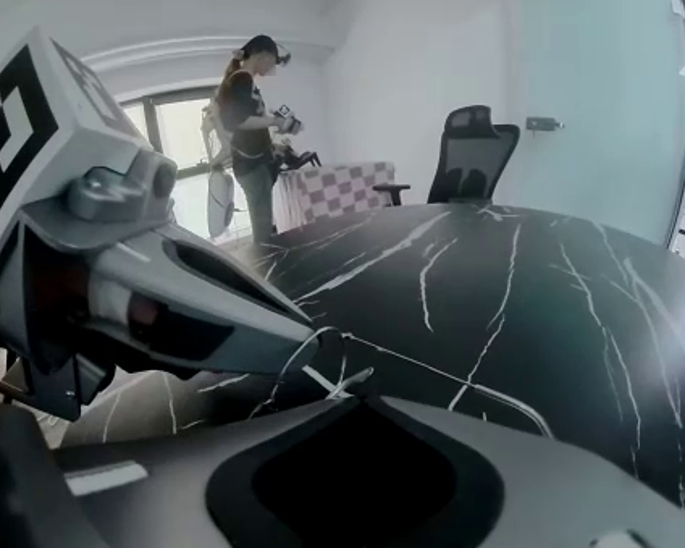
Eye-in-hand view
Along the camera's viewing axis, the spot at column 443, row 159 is 139.3 cm out.
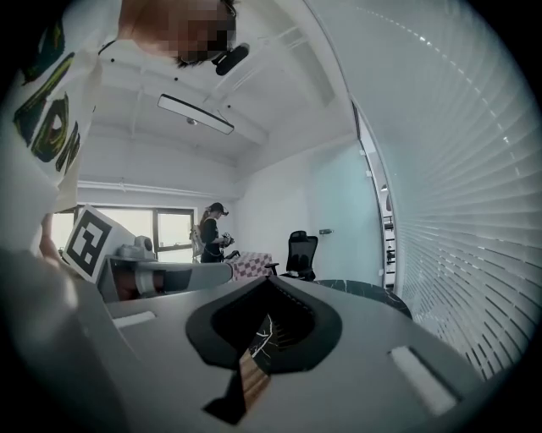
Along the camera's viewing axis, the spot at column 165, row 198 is 237.3 cm out.
